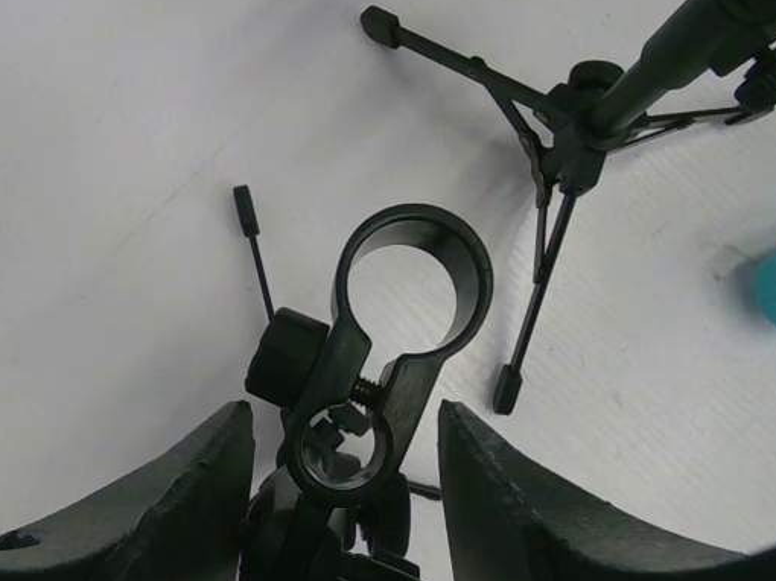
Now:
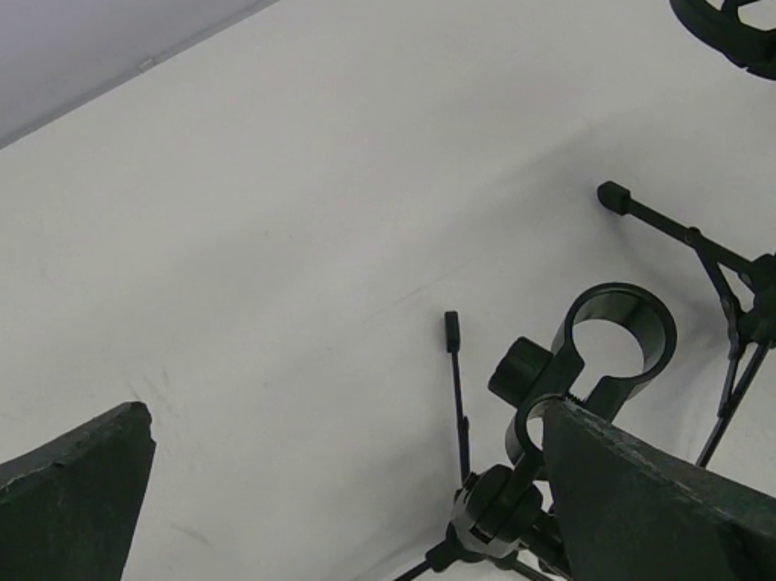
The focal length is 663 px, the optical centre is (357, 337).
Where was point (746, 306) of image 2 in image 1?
[547, 143]
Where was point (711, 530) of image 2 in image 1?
on the gripper
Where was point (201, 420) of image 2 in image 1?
out of view
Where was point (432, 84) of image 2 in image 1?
out of view
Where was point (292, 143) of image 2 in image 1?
out of view
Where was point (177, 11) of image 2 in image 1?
out of view
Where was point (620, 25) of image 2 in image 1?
out of view
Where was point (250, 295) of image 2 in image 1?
out of view
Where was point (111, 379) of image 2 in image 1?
out of view
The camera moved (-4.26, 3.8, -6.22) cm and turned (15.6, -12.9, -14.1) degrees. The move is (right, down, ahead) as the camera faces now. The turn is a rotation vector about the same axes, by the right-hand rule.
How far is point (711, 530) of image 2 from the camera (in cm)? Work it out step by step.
In image 1: it moves with the camera, so can't triangulate
Depth ≈ 8.1 cm
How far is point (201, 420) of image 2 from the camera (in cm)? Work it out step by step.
In image 1: out of view, so can't triangulate
Depth ≈ 38.0 cm
